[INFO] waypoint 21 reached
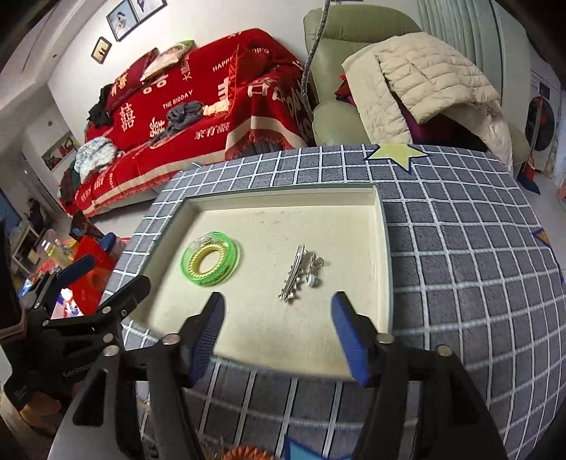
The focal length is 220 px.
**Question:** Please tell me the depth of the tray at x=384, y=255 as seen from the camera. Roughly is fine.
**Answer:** 190 millimetres

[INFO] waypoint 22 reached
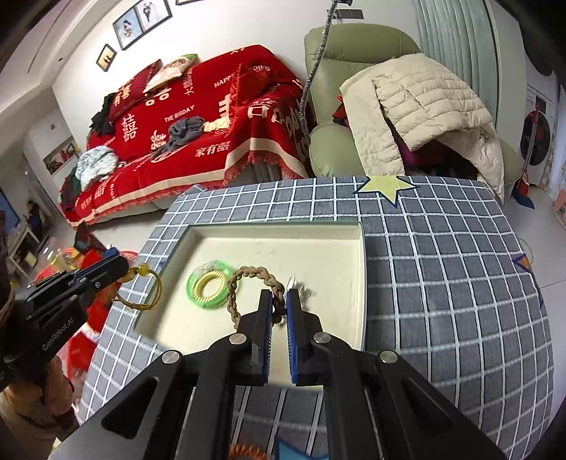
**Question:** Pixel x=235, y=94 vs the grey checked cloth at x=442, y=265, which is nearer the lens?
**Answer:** The grey checked cloth at x=442, y=265

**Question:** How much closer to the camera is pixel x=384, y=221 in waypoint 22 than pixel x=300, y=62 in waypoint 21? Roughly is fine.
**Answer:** 787 millimetres

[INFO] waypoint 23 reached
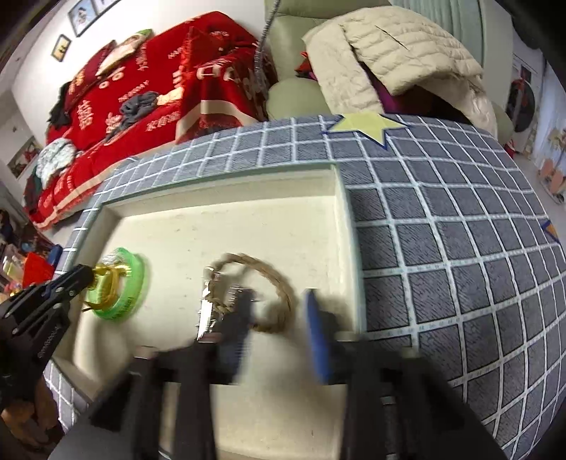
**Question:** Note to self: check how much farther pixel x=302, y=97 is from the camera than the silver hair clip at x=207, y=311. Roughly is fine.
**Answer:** 326 millimetres

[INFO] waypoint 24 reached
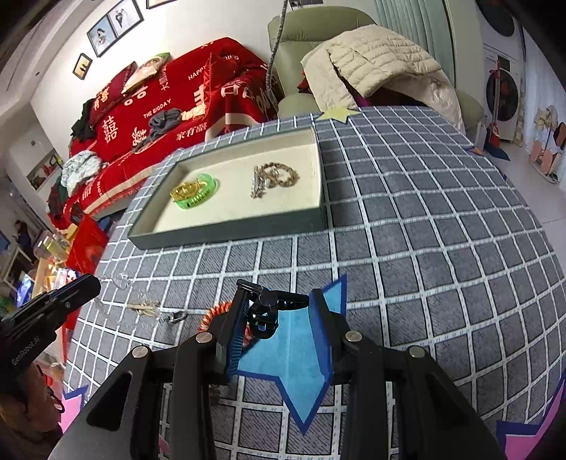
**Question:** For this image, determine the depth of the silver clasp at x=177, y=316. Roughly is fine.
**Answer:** 210 millimetres

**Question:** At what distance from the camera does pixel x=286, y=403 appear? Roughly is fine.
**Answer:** 134 millimetres

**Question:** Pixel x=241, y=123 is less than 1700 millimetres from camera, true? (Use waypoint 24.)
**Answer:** Yes

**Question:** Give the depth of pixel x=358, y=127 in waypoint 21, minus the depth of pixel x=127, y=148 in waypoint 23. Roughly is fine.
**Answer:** -308 millimetres

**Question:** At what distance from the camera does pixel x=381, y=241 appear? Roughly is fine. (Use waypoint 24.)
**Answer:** 200 millimetres

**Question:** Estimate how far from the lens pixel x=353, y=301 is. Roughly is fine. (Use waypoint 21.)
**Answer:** 193 millimetres

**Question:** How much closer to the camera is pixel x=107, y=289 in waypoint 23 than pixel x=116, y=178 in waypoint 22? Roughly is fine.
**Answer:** 1141 millimetres

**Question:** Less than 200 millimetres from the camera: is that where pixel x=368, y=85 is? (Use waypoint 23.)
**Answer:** No

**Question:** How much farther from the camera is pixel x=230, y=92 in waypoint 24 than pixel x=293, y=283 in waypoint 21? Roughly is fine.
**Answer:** 578 millimetres

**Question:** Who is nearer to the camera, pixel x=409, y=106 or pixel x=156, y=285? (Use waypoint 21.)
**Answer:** Pixel x=156, y=285

